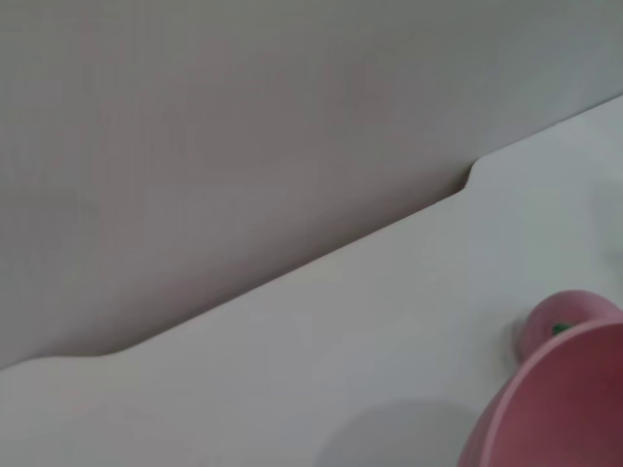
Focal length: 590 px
Tell me which of the spot at (496, 183) and the spot at (200, 353) sits nearer to the lens.
the spot at (200, 353)

Estimate how far from the lens the spot at (409, 17) is. Answer in centimeters.
approx. 36.9 cm

Checking: how far is the spot at (199, 97) from my camera right now, in centimeters?
approx. 30.6 cm

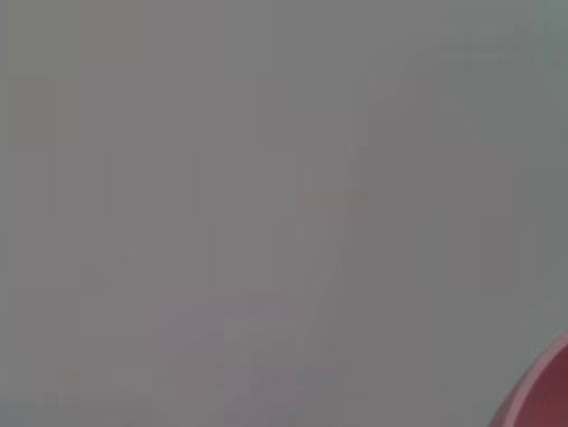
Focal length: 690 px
Estimate how far from the lens the spot at (207, 127) is. Answer in centimeters.
approx. 36.0 cm

Checking: how far is the spot at (466, 384) from my camera right now, in centimeters?
approx. 37.9 cm

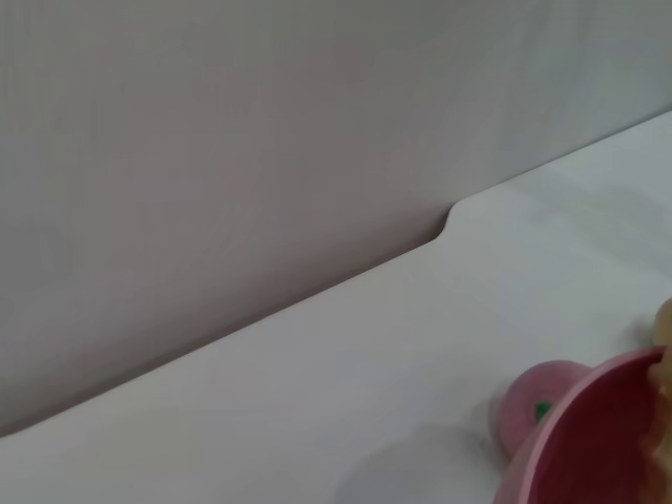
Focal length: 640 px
Estimate how far from the lens the spot at (429, 196) is. Answer in centimeters.
approx. 48.3 cm

Checking: how far is the spot at (496, 107) from my camera right now, in centimeters?
approx. 46.6 cm

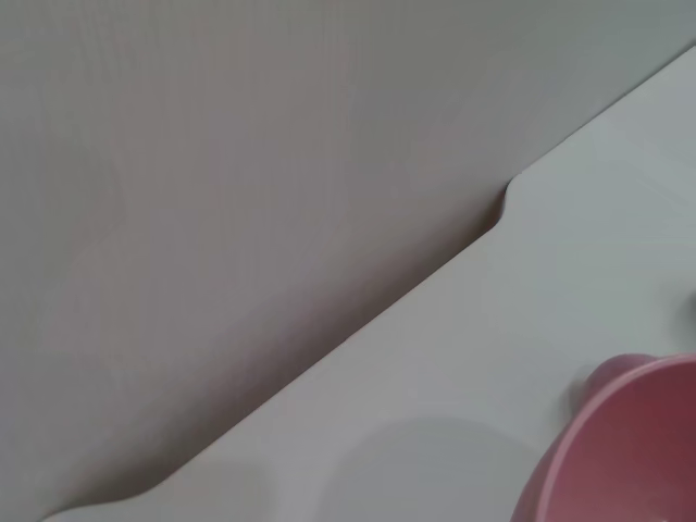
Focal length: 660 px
Estimate how far from the lens the spot at (574, 169) is. Answer in centimeters.
approx. 54.7 cm

Checking: how far is the spot at (179, 327) from my camera right now, in centimeters?
approx. 33.3 cm

